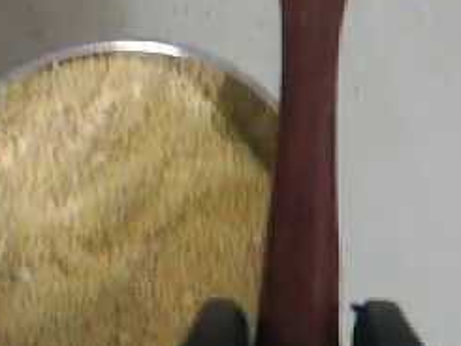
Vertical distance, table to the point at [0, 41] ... 0.0 centimeters
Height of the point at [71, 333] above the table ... 3.8 centimeters
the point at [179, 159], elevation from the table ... 4.4 centimeters
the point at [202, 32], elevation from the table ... 0.0 centimeters
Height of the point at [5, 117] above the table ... 5.4 centimeters
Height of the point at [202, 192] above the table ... 4.2 centimeters
